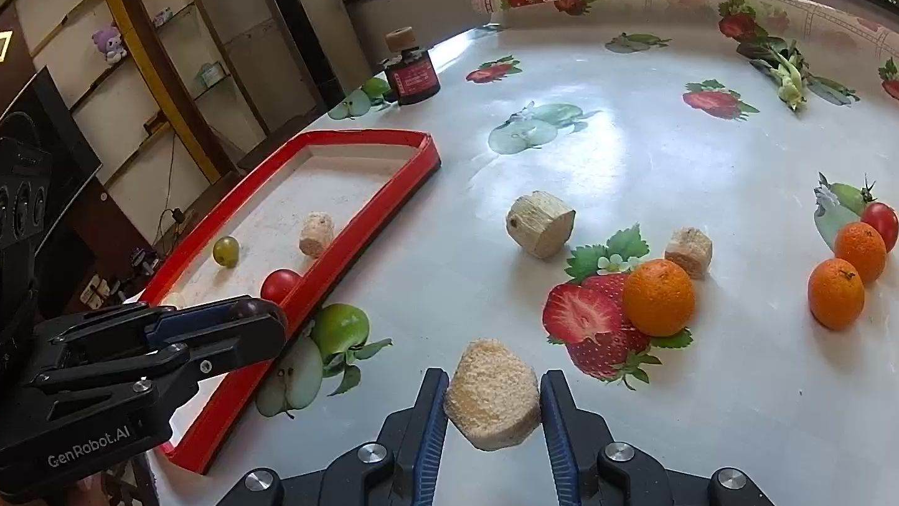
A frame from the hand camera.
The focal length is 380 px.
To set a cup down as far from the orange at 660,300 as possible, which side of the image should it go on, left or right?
left
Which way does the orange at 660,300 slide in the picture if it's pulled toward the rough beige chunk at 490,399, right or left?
left
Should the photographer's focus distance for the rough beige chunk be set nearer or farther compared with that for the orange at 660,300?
nearer
